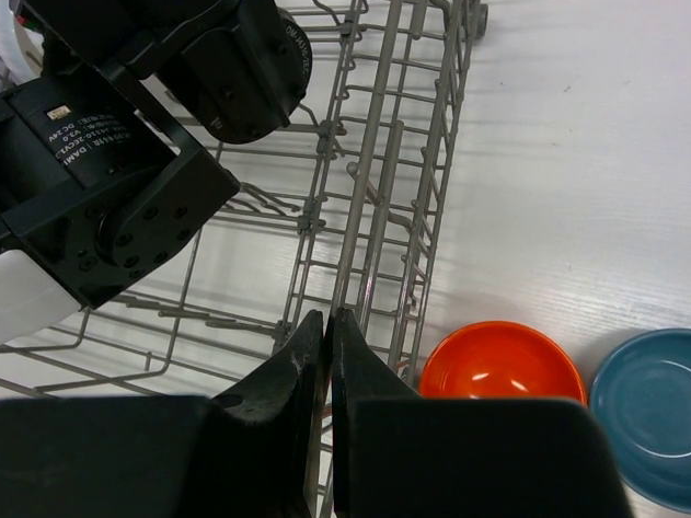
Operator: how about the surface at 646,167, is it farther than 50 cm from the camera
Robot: No.
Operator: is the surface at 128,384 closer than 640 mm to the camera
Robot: Yes.
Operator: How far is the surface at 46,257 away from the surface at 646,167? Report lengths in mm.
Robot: 398 mm.
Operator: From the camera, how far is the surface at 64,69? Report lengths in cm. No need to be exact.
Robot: 16 cm.
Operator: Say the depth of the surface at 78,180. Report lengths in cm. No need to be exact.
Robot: 14 cm.
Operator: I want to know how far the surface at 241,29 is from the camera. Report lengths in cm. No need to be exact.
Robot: 15 cm.
